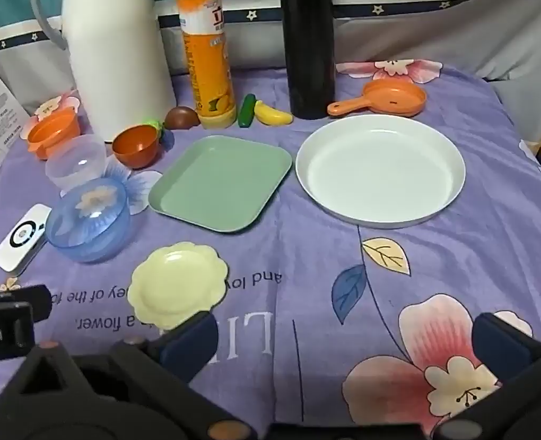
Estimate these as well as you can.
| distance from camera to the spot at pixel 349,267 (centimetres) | 34.9 |
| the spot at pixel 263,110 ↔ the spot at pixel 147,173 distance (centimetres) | 17.9 |
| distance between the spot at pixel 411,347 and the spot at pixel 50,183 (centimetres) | 51.2 |
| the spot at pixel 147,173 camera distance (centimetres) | 48.9 |
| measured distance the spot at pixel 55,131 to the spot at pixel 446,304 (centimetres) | 63.7 |
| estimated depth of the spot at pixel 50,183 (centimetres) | 51.1 |
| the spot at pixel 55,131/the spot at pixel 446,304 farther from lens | spot at pixel 55,131 |
